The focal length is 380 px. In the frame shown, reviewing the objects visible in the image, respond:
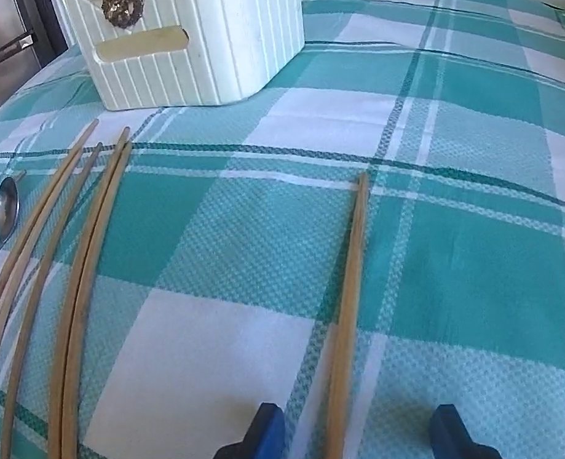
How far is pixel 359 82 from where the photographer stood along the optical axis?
254mm

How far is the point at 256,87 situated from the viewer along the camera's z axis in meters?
0.259

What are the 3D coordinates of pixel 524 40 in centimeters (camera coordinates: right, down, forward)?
(23.6, -22.0, 30.8)

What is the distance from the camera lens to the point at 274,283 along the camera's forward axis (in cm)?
15.1

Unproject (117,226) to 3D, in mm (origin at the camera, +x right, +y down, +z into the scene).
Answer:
(-91, -6, 195)

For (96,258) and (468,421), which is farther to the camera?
(96,258)

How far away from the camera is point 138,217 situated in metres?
0.196

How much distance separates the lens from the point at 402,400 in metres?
0.112

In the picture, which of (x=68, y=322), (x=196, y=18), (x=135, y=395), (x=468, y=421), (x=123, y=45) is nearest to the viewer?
(x=468, y=421)

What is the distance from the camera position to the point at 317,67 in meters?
0.279

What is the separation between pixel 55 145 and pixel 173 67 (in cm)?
13.6

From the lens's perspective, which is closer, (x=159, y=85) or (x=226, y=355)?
(x=226, y=355)

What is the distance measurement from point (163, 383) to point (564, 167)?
23.2cm

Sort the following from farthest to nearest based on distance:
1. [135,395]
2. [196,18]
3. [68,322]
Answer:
[196,18] → [68,322] → [135,395]

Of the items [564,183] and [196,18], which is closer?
[564,183]

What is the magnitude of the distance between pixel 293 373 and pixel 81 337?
0.100m

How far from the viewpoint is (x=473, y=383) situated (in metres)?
0.109

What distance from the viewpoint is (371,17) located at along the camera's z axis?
35.8cm

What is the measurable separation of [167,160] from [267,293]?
12.2 cm

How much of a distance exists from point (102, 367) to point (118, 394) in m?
0.016

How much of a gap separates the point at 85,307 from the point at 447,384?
16.0 cm

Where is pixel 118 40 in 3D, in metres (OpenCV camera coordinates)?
(-0.125, -0.144, 0.236)

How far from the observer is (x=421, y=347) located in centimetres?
12.3
